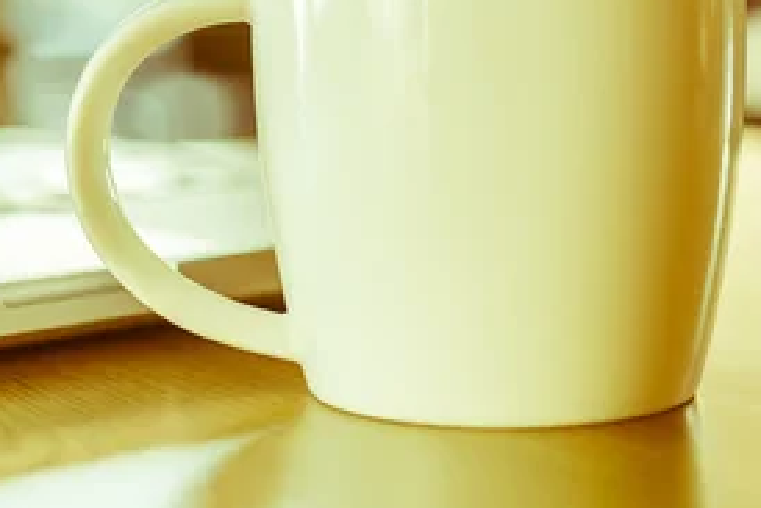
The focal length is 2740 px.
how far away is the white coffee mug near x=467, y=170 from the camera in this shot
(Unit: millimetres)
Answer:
It's roughly 451 mm from the lens.
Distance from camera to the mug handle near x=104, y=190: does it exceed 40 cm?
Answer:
yes
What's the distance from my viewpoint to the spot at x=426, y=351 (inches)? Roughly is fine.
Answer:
The depth is 18 in.
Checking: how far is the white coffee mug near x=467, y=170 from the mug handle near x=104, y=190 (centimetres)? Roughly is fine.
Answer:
I'd say 7 cm.
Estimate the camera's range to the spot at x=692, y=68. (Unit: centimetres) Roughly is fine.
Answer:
Maybe 46 cm.
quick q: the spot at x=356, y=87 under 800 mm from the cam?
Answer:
yes
